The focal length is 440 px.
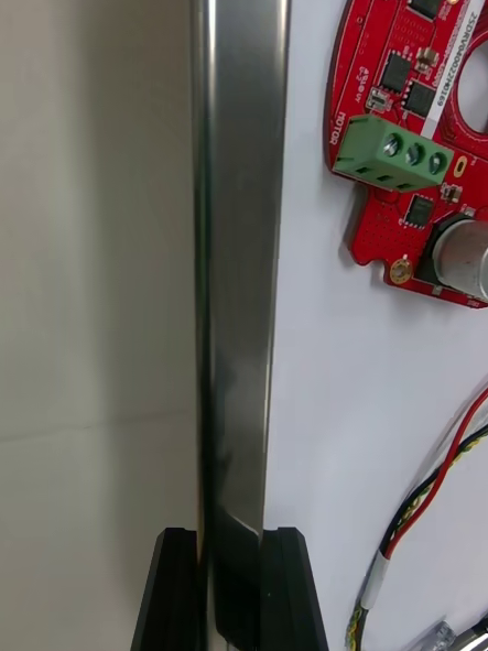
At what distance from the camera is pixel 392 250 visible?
141mm

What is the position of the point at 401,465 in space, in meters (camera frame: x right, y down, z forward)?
(0.069, 0.061, 0.191)

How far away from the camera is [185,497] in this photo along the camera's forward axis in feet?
0.507

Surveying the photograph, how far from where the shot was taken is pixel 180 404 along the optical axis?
0.456 feet

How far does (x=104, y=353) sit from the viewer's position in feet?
0.409

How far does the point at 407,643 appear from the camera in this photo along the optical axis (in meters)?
0.255

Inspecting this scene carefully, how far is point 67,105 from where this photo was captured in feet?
0.326

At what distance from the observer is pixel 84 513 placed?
0.144m

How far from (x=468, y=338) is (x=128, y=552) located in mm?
154

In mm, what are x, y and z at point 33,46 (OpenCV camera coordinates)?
(-46, -61, 93)

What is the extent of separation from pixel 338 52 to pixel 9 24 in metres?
0.078

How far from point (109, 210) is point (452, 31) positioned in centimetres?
10.6

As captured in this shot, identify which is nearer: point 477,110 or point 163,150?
point 163,150

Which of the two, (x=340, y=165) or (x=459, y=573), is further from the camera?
(x=459, y=573)

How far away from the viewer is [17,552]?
14.2 cm

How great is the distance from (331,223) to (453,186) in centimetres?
4.1

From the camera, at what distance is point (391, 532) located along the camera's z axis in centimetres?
20.6

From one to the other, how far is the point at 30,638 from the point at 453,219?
0.212 meters

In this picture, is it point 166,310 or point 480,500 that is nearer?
point 166,310

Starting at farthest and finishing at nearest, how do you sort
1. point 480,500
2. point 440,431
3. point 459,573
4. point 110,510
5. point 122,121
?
point 459,573 > point 480,500 > point 440,431 > point 110,510 > point 122,121

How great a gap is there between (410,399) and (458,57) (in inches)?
4.67

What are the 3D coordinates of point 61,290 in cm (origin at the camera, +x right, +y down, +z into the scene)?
(-4.9, -0.9, 11.4)

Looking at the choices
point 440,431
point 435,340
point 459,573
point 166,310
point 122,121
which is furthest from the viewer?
point 459,573
